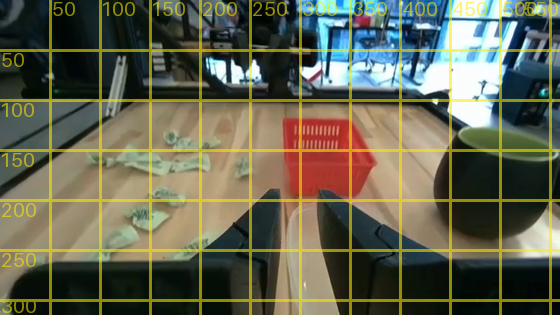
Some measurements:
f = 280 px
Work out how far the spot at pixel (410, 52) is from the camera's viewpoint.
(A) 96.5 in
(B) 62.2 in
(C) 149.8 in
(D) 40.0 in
C
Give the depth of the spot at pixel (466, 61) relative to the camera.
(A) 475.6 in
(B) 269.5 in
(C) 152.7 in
C
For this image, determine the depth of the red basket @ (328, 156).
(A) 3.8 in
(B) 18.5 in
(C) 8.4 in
B
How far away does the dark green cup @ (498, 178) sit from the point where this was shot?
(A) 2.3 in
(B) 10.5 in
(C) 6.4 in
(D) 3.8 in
B
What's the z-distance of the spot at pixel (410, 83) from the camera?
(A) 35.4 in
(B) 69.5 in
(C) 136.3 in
C
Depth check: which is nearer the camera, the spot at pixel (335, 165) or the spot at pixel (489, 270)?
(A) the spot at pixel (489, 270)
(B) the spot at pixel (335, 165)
A
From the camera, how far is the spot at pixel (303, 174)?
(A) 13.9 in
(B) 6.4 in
A
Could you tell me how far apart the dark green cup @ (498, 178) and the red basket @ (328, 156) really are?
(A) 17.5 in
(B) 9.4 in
B
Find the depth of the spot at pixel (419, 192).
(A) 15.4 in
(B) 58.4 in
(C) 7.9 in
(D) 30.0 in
A
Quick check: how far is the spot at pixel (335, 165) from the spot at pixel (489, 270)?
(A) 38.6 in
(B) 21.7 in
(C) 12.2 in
C
